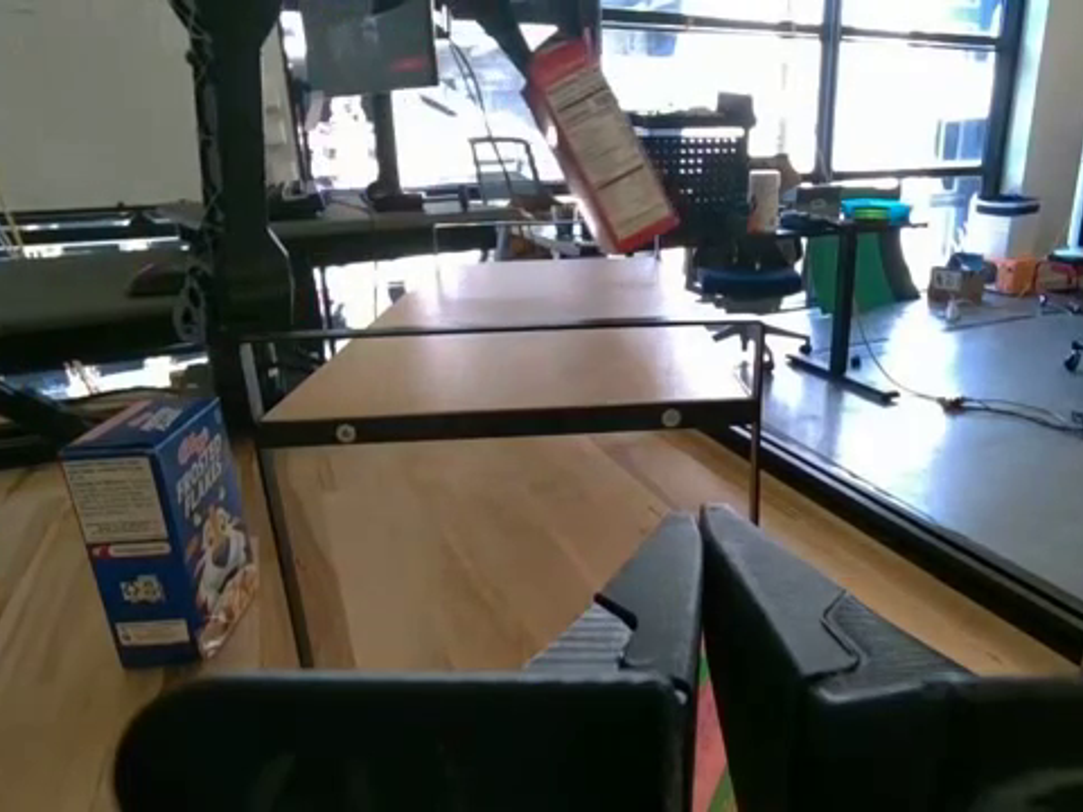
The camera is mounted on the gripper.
> Give me a length estimate for the box at 152,474. Use cm. Roughly is fine. Don't use digits.
thirteen centimetres
> I want to know how far the box at 152,474 is from the camera. Use cm. Roughly is fine. Don't use digits.
thirty-three centimetres
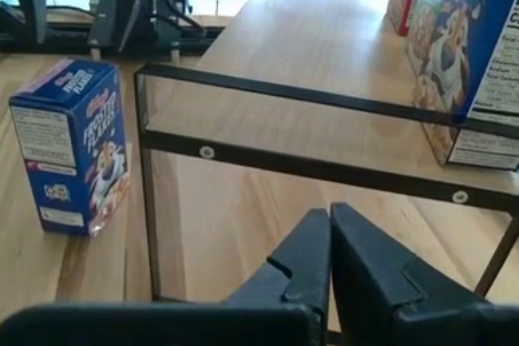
> Give me a length estimate for the blue box at 66,107. Use cm. Roughly is fine. Don't use digits.
thirteen centimetres
> I want to know how far the blue box at 66,107 is from the camera. Use cm. Roughly is fine. Don't use digits.
twenty-eight centimetres
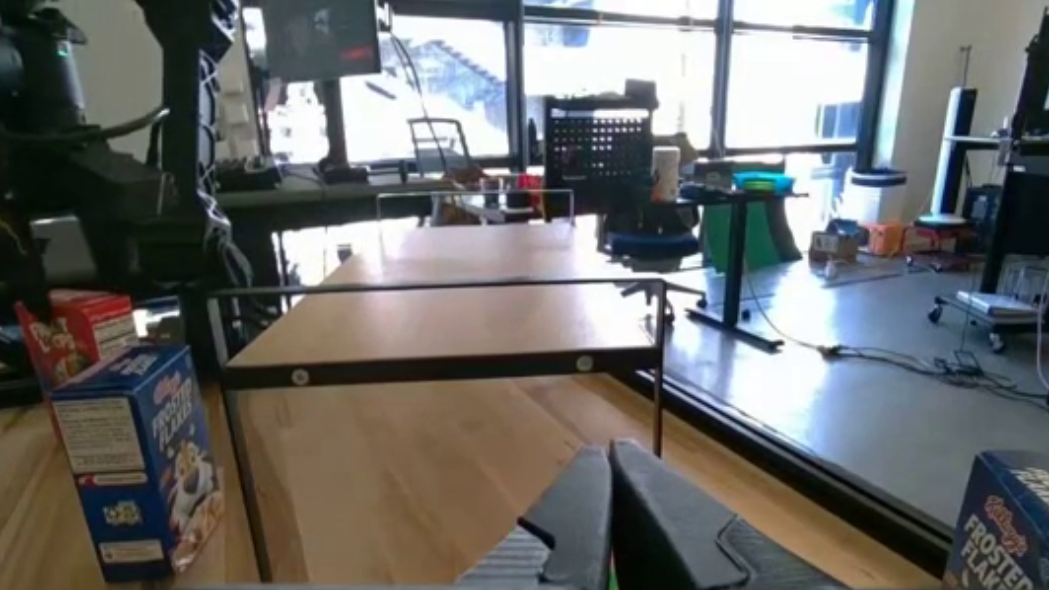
> I want to know how far the black frame rail at 582,362 is from the camera. Use cm. Roughly is fine. Don't use digits.
twenty-nine centimetres
